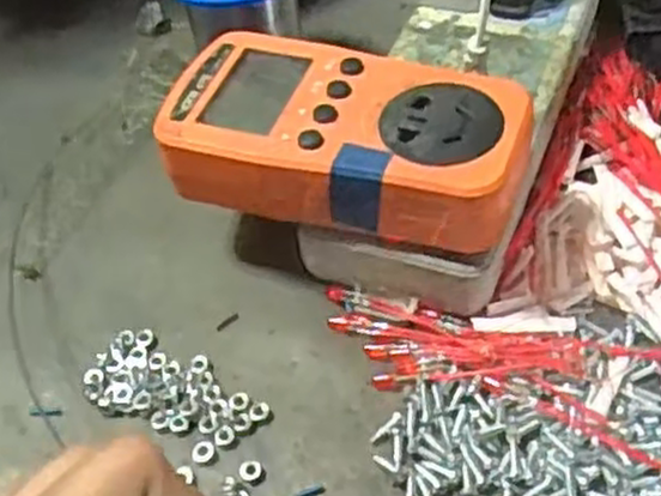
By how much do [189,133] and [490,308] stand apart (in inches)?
5.02

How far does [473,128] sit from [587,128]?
0.110 meters

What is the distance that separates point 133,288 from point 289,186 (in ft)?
0.301

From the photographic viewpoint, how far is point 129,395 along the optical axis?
0.332 m

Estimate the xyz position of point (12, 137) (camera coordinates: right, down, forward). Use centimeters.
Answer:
(-15.6, -5.4, 45.2)

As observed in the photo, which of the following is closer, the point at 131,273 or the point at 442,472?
the point at 442,472

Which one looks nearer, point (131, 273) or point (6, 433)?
point (6, 433)

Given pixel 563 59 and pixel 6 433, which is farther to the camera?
pixel 563 59

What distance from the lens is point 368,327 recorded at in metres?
0.343

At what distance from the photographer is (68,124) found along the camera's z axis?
1.493ft

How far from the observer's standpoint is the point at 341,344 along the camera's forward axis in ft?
1.118

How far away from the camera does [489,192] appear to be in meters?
0.300

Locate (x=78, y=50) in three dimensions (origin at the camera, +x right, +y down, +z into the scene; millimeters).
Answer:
(-137, -107, 501)

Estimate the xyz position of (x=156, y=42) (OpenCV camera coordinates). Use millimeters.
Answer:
(-94, -111, 495)

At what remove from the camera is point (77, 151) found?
437 millimetres

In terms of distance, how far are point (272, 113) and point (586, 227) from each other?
0.130m

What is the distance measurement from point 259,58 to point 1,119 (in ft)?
0.572

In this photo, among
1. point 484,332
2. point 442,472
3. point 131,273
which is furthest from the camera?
point 131,273

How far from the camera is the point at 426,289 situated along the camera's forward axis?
0.336 metres

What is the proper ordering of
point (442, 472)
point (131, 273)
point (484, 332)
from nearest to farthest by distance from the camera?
point (442, 472), point (484, 332), point (131, 273)

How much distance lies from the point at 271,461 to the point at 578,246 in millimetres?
142

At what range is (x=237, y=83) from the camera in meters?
0.349

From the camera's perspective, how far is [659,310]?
33.4 cm
